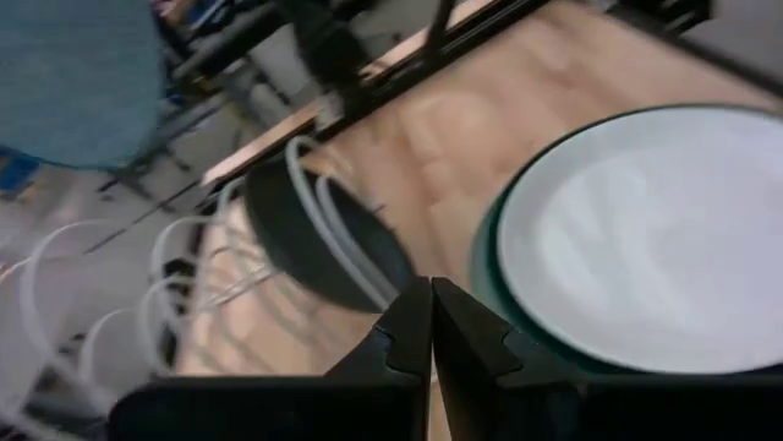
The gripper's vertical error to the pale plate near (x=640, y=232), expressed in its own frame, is 6.3 centimetres down.
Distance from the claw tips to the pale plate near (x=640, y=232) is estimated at 29.5 centimetres.
